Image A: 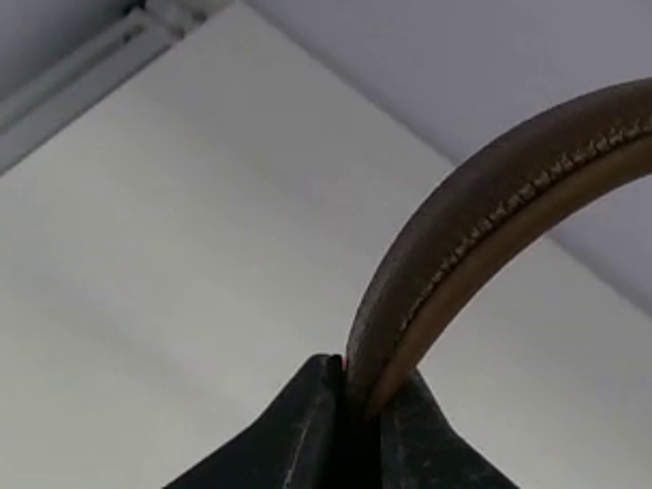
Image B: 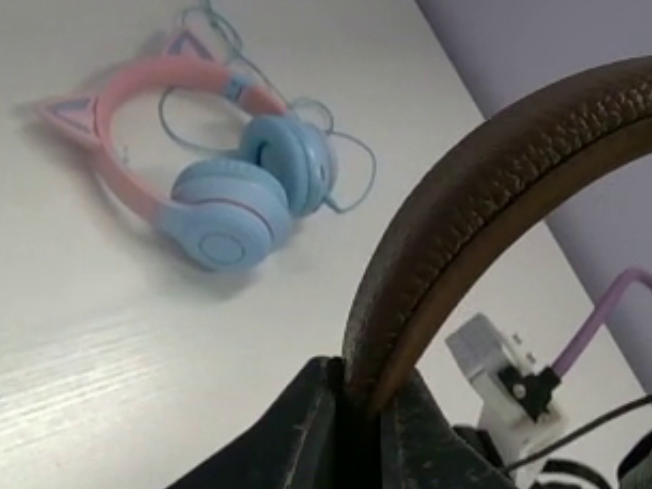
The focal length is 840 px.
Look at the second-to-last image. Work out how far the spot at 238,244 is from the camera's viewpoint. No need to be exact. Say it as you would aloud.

Five hundred eighty-three millimetres.

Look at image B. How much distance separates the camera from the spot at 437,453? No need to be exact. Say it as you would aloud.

Ninety-six millimetres.

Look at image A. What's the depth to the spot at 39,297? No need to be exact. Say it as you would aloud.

Five hundred thirteen millimetres.

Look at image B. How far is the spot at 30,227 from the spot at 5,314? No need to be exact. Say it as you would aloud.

Seventy millimetres.

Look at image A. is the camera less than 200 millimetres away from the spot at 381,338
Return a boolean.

True

